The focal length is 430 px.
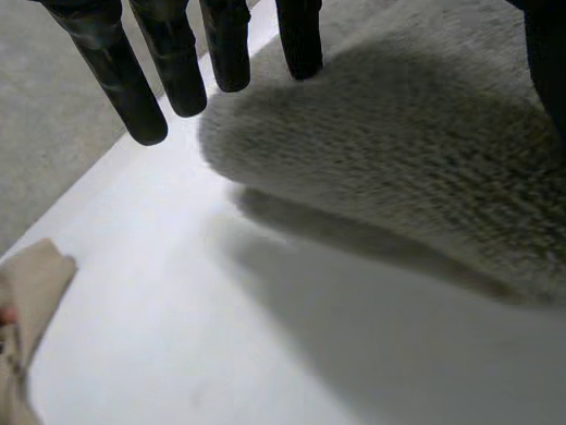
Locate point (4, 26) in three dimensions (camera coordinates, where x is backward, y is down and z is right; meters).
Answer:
(-0.528, -0.221, -0.330)

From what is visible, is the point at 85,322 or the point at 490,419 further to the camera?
the point at 85,322

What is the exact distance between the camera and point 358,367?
5.38 inches

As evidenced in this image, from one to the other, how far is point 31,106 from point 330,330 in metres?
0.56

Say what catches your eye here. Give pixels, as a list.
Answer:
- towel (423, 143)

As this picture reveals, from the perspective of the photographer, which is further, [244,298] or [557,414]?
[244,298]

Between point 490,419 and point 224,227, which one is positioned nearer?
point 490,419

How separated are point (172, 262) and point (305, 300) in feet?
0.35

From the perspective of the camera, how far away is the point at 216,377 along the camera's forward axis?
0.533ft

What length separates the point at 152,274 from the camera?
249 millimetres

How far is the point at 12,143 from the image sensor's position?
55.8 cm

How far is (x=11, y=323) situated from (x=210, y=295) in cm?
17.5

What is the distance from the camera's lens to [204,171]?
30.6 centimetres

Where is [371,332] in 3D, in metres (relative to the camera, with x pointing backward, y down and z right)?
(-0.142, 0.041, 0.030)

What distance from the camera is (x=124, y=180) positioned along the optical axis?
0.42 metres

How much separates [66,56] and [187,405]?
1.785 feet

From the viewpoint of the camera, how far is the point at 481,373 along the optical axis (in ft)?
0.39

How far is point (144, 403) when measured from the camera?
17.7 centimetres
